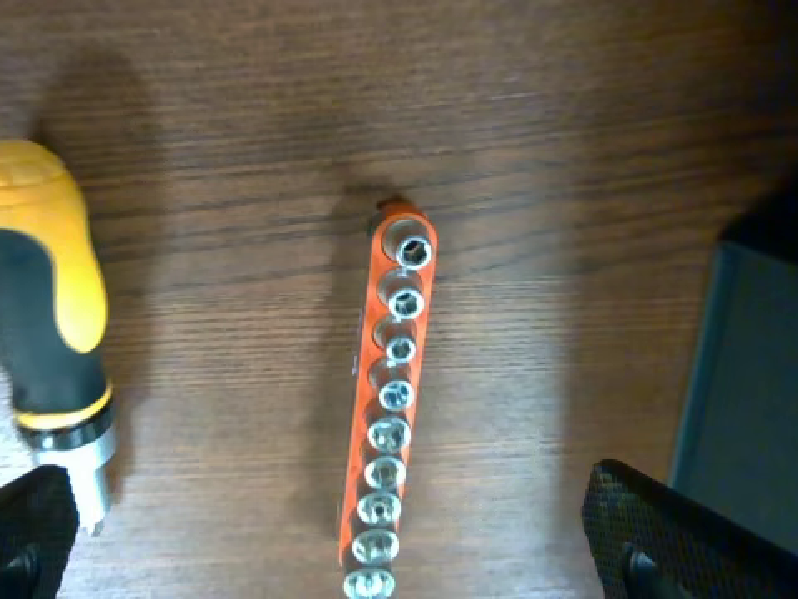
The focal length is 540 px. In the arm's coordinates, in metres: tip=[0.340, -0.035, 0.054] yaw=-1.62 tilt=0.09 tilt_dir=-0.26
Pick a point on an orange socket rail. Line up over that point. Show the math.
Orange socket rail: at (393, 331)
Going straight down, the gripper lands at: (326, 338)
Gap right in the picture ≈ 0.017 m
Gap up in the picture ≈ 0.010 m
Picture right, in the arm's axes = (cos(yaw), sin(yaw)) = (cos(-1.62), sin(-1.62)) = (-0.049, -0.999)
Picture up, in the arm's axes = (-sin(yaw), cos(yaw)) = (0.999, -0.049)
Move = gap right * picture right + gap up * picture up = 0.017 * (-0.049, -0.999) + 0.010 * (0.999, -0.049) = (0.009, -0.017) m
Goal = tip + move = (0.340, -0.035) + (0.009, -0.017) = (0.349, -0.052) m
Distance to move = sqrt(0.009^2 + (-0.017)^2) = 0.019 m
Lined up before moving (within 0.02 m)? 0.019 < 0.02, so yes
